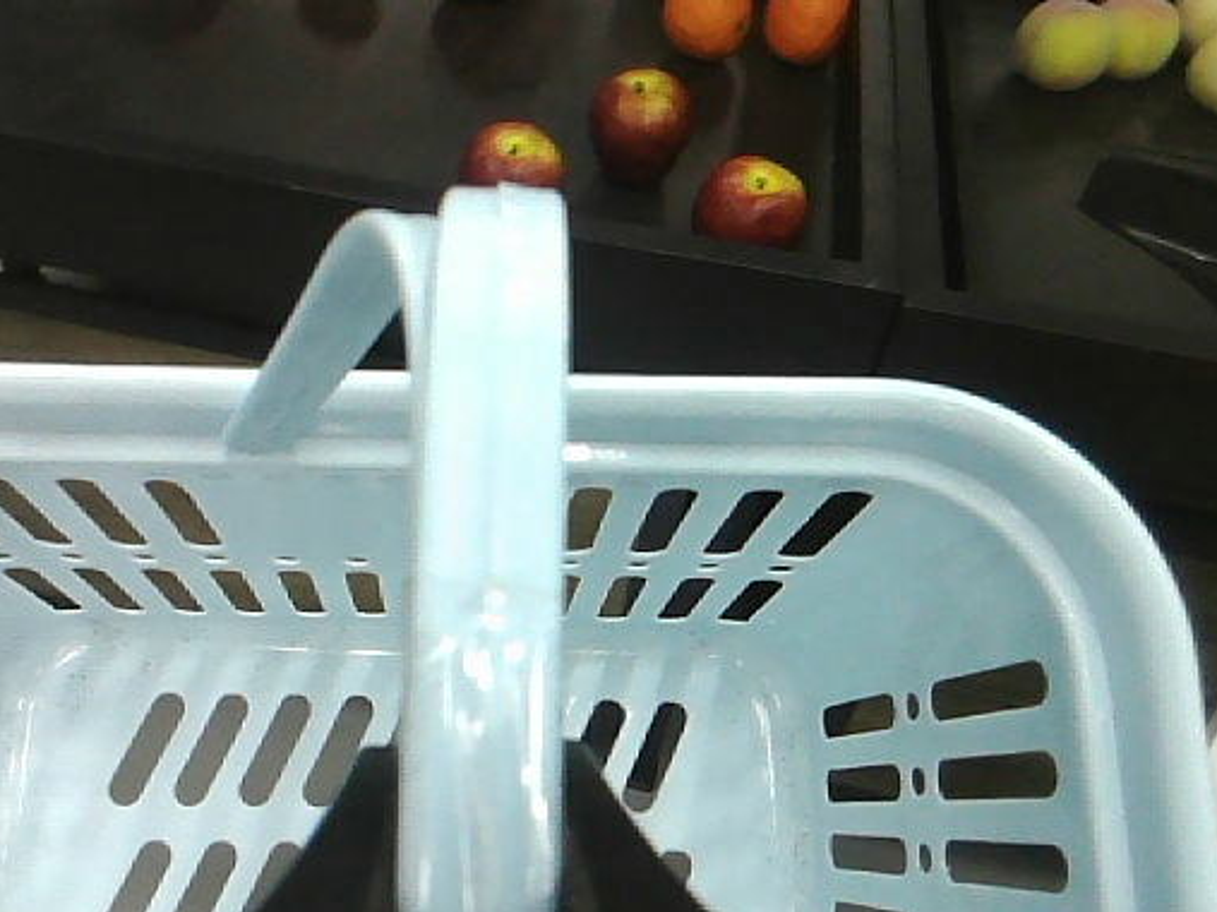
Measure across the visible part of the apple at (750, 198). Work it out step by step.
Real size ~ 7.2 cm
Opposite edges: (702, 189), (806, 209)
Size in the image = sqrt((806 - 702)**2 + (209 - 189)**2) = 106 px
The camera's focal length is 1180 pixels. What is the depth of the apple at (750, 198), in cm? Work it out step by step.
Depth = focal length * real size / size in the image = 1180 * 7.2 / 106 = 80.2 cm
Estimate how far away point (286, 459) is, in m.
0.223
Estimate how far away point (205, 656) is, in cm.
34.0
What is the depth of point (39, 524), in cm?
28.6
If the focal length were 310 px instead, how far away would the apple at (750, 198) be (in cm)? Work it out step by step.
Depth = focal length * real size / size in the image = 310 * 7.2 / 106 = 21.1 cm
